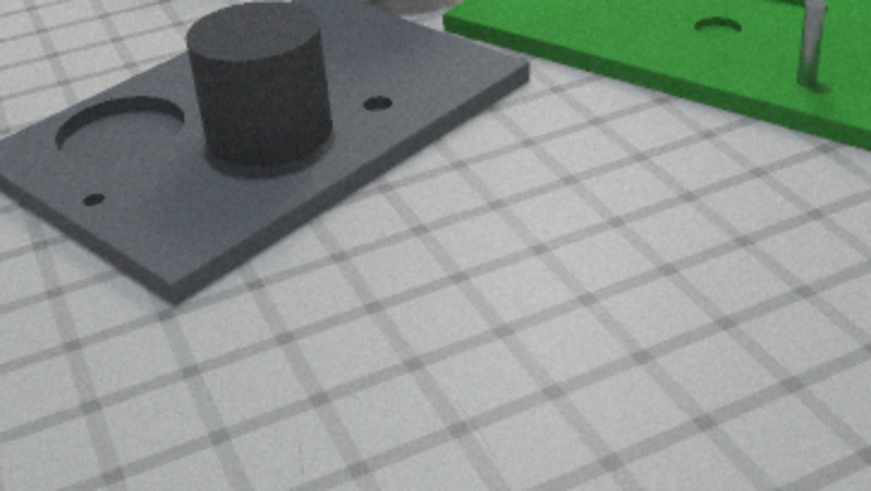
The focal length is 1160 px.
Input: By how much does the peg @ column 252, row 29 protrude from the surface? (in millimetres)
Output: ~44 mm.
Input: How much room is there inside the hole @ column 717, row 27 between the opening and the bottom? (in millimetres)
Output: ~4 mm.
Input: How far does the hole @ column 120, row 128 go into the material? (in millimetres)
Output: ~7 mm.
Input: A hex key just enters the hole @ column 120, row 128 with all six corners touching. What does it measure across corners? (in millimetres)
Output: ~51 mm.
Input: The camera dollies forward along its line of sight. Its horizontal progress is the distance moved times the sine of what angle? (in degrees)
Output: ~53 deg.
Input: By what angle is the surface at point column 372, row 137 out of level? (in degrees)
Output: ~0 deg.
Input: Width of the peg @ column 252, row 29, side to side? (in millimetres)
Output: ~49 mm.
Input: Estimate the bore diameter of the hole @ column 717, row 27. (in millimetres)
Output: ~20 mm.
